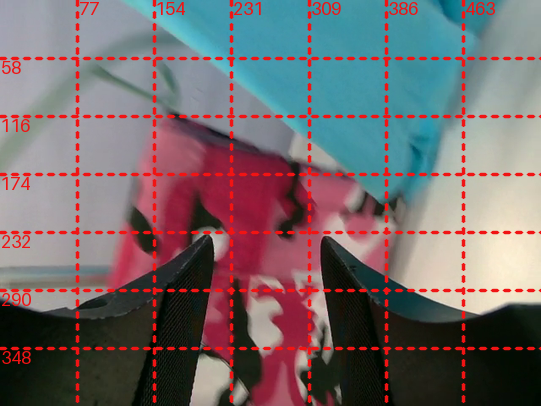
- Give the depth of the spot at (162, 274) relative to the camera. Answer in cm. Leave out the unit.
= 9.8
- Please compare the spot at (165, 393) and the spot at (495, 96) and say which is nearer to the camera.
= spot at (165, 393)
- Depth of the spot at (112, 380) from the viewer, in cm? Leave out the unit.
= 5.9
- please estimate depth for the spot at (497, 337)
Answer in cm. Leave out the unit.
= 3.7
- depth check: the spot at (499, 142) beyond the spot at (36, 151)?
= no
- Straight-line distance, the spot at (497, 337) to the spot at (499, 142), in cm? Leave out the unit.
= 29.3
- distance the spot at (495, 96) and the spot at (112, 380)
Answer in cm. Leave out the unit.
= 32.9
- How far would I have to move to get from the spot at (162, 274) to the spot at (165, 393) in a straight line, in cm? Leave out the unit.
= 3.1
